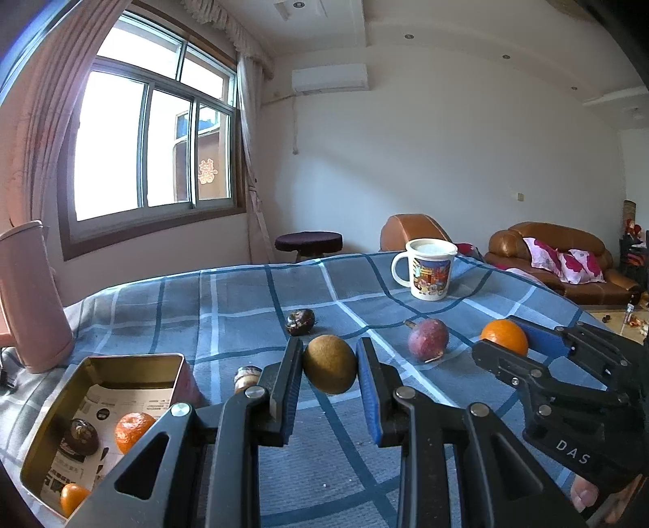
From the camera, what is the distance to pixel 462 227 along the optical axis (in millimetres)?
2330

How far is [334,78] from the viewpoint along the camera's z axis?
75.38 inches

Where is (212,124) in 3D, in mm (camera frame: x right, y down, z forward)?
(-1043, -1418, 1775)

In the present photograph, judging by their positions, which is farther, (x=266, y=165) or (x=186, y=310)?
(x=266, y=165)

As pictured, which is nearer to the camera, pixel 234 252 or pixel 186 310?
pixel 186 310

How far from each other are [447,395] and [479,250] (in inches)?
105.87

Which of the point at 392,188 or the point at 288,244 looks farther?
the point at 392,188

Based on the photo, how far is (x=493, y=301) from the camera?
1.185 feet

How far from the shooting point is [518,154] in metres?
1.90

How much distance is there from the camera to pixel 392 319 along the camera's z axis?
0.37m

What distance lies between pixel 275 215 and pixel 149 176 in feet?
5.15

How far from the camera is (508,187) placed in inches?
81.21

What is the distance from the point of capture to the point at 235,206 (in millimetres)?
2238

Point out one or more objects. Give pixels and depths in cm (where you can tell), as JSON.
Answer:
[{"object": "purple passion fruit", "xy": [427, 345], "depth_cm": 25.2}, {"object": "open gold metal tin", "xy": [53, 423]}, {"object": "tall pink plastic kettle", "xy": [30, 296]}, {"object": "dark round mangosteen", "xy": [82, 437]}, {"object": "white printed mug", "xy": [429, 269], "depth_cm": 40.9}, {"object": "dark shrivelled fruit", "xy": [300, 321], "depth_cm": 33.6}]

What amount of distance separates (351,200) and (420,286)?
220.5 cm

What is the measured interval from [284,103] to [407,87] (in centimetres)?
134.4

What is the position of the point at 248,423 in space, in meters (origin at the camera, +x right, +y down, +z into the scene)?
(-0.023, 0.043, 0.063)

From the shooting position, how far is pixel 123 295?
34.9 centimetres
